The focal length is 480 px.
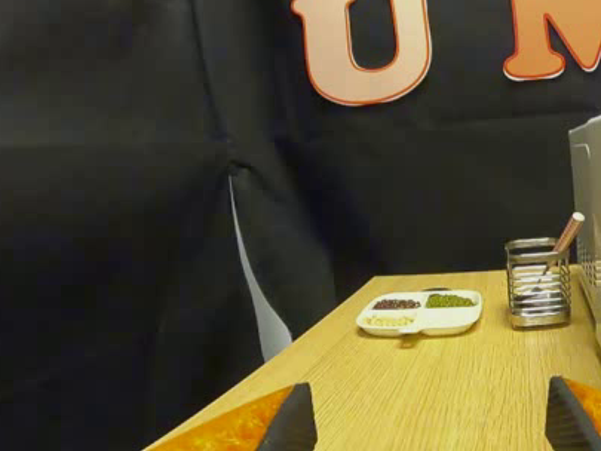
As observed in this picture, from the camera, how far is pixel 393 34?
2.700 feet

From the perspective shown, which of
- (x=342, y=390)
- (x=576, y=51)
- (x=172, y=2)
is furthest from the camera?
(x=172, y=2)

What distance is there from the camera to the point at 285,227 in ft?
3.592

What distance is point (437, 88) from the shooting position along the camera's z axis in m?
0.814

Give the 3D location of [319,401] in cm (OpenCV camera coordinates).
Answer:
(1.0, 17.7, 39.7)

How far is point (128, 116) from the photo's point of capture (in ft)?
2.653

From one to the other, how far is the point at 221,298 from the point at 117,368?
0.332 m

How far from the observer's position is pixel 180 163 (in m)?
0.929

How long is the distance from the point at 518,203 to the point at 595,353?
495mm

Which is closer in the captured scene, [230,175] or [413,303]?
[413,303]

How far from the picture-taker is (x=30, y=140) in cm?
61.4

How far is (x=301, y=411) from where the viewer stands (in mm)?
139

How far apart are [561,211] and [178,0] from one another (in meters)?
0.982

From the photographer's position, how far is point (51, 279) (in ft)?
2.101

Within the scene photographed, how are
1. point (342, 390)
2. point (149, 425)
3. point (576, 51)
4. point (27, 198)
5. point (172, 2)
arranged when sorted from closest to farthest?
1. point (342, 390)
2. point (27, 198)
3. point (576, 51)
4. point (149, 425)
5. point (172, 2)

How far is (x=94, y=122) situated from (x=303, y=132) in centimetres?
43.1

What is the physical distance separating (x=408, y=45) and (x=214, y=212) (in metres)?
0.561

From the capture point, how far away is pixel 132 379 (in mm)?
773

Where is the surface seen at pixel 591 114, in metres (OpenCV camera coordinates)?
(0.510, -0.221, 0.705)

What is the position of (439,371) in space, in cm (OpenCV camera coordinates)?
(12.8, 16.4, 42.7)

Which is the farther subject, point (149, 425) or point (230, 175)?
point (230, 175)

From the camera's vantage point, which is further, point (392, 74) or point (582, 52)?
point (392, 74)

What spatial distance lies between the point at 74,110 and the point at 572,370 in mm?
786
